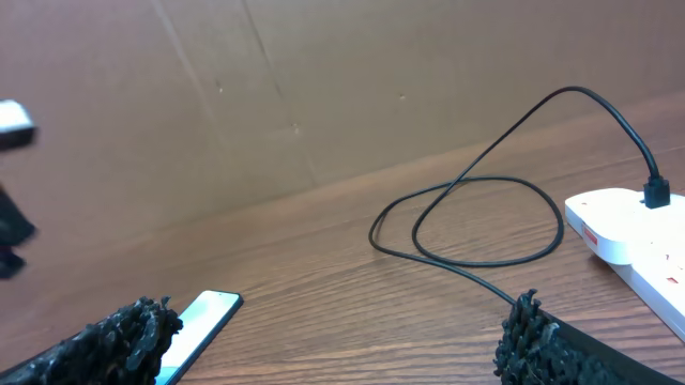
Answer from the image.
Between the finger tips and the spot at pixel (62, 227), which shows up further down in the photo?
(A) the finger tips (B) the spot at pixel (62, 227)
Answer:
(A) the finger tips
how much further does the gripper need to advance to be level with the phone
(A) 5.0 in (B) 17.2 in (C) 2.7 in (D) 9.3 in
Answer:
(D) 9.3 in
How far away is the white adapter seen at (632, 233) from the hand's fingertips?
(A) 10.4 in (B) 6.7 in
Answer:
(A) 10.4 in
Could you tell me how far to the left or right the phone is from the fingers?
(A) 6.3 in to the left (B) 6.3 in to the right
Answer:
(A) 6.3 in to the left
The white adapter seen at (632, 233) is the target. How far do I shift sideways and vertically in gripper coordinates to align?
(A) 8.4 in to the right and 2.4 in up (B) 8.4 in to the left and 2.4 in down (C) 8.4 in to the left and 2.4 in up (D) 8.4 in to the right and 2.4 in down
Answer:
(D) 8.4 in to the right and 2.4 in down
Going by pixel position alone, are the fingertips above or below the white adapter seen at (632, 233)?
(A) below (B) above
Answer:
(A) below
